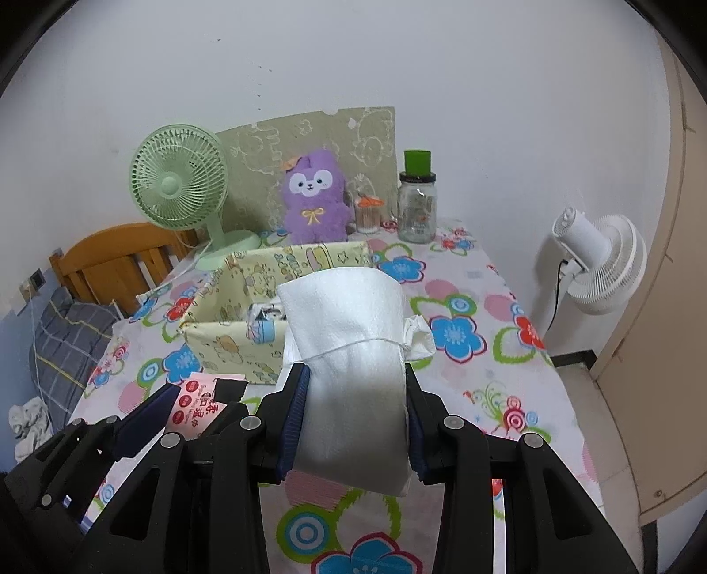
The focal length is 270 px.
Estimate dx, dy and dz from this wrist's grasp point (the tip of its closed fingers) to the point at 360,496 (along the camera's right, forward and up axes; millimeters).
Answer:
(7, 63, -131)

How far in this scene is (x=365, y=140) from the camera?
1.760ft

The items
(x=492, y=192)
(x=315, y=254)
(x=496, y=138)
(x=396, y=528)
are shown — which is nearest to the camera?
(x=396, y=528)

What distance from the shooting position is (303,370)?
0.109m

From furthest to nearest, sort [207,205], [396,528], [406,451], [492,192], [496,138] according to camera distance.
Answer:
[492,192] → [496,138] → [207,205] → [396,528] → [406,451]

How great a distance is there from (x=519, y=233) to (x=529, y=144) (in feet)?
0.846

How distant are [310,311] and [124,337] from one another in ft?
1.632

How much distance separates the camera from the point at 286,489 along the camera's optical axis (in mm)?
200

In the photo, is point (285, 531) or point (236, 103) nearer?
point (285, 531)

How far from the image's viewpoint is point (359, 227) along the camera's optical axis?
599mm

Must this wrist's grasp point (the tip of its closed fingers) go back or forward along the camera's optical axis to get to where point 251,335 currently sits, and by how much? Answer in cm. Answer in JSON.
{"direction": "forward", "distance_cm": 10.4}

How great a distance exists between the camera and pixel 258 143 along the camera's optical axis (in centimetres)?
53.8

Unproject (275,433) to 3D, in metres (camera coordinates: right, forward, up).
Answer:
(-0.023, 0.074, -0.040)

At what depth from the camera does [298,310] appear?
11.4cm

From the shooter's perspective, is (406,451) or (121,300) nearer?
(406,451)

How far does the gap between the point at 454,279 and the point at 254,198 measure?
514 mm

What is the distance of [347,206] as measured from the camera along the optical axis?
54.6 centimetres

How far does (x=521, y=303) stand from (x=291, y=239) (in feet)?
2.463

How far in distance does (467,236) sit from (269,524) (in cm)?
60.8

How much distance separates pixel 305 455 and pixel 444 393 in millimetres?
204

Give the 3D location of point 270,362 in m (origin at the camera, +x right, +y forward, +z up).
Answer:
(-0.081, 0.259, -0.060)

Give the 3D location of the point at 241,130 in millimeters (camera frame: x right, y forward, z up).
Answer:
(-261, 515, 408)

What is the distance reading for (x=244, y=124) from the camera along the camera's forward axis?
0.507m

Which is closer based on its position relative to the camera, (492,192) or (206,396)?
(206,396)

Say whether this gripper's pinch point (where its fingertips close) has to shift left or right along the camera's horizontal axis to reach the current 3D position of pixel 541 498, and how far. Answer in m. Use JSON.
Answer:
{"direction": "right", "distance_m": 0.046}

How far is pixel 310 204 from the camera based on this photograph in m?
0.515

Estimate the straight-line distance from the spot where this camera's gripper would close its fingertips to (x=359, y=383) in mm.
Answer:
34
